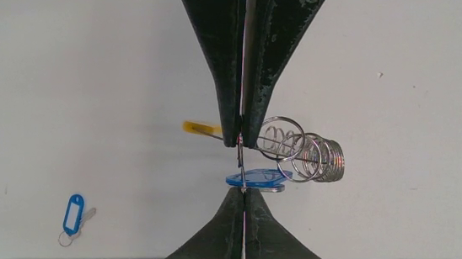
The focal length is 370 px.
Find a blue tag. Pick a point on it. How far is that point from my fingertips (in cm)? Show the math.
Where the fingertips would meet: at (244, 195), depth ≈ 14.9 cm
Blue tag: at (74, 209), depth ≈ 42.1 cm
Ahead = object depth − fingertip depth = 42.1 − 14.9 = 27.2 cm
Right of the fingertips ≈ -20.1 cm
Down from the fingertips ≈ 4.8 cm
Total distance = √(ahead² + right² + down²) = √(27.2² + (-20.1)² + 4.8²) = 34.2 cm
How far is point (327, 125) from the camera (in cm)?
31.2
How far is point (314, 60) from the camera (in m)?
0.317
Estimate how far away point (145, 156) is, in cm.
38.6
